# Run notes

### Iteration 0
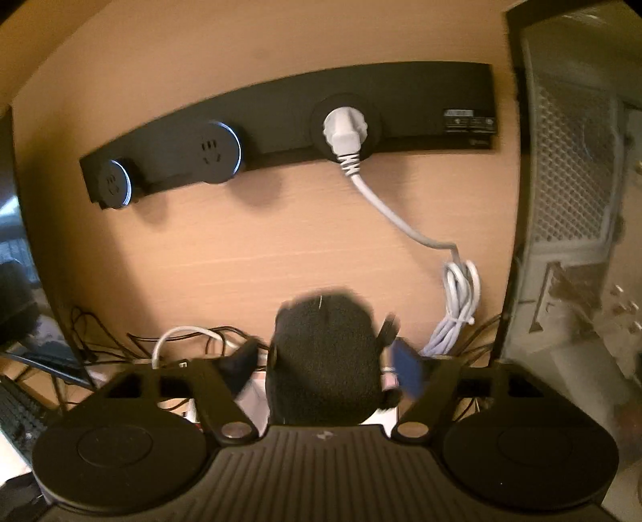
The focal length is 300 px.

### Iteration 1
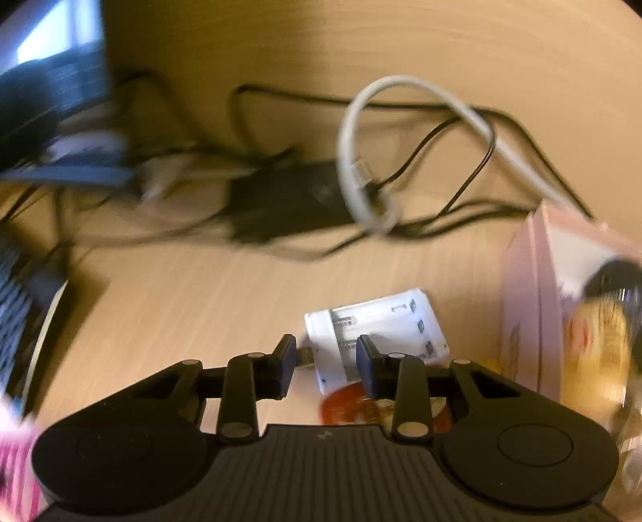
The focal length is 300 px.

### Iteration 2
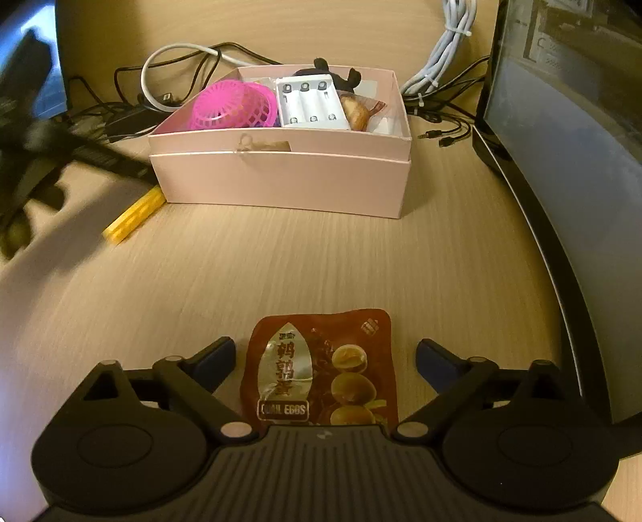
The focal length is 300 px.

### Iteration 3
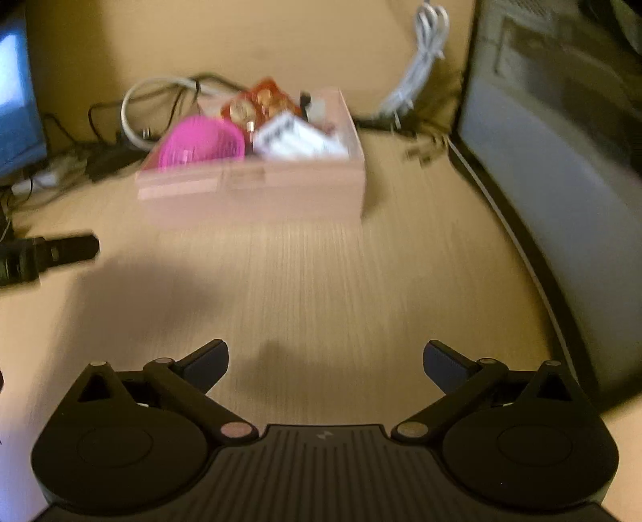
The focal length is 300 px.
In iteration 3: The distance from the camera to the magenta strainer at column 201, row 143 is 8.6 inches.
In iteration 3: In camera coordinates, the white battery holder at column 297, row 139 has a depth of 10.0 inches.
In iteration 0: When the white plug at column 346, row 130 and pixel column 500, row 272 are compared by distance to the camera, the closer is the white plug at column 346, row 130.
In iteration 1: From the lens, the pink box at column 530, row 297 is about 5.6 inches away.
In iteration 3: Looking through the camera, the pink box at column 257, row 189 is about 9.4 inches away.
